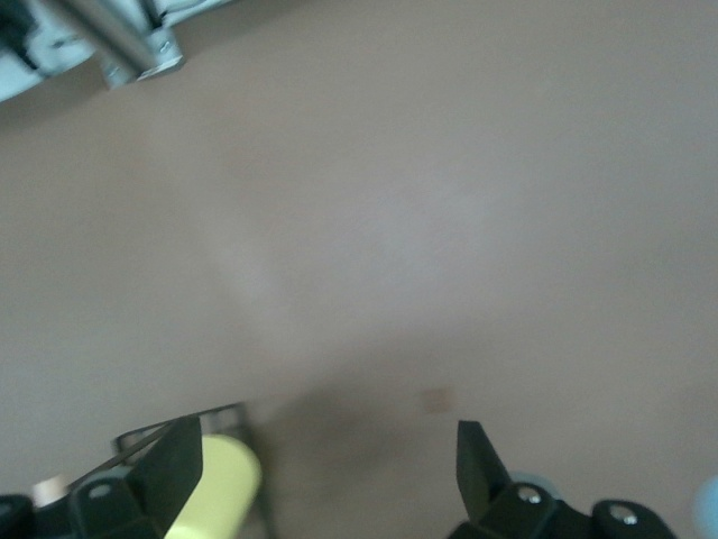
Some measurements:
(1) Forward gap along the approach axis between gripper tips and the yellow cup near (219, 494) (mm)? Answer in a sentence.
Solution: The forward distance from the fingertips along the tool axis to the yellow cup near (219, 494) is 139 mm.
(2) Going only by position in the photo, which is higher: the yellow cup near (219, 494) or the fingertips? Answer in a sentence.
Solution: The fingertips are higher in the photo.
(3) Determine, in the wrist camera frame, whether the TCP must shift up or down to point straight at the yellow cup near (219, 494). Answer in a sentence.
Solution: Pointing the TCP at the yellow cup near (219, 494) means moving it in the image down.
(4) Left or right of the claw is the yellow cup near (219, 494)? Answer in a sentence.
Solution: From the hand's current position, the yellow cup near (219, 494) is to the left.
